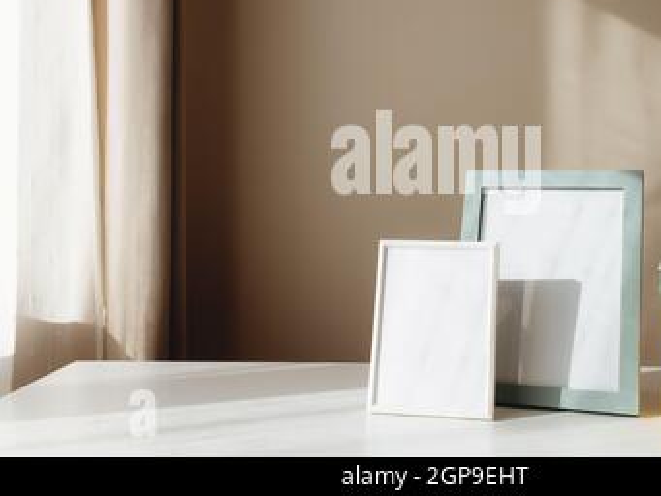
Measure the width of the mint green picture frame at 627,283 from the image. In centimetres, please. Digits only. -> 19
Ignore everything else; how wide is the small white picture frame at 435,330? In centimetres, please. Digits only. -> 13
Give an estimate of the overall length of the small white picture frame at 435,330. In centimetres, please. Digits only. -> 19
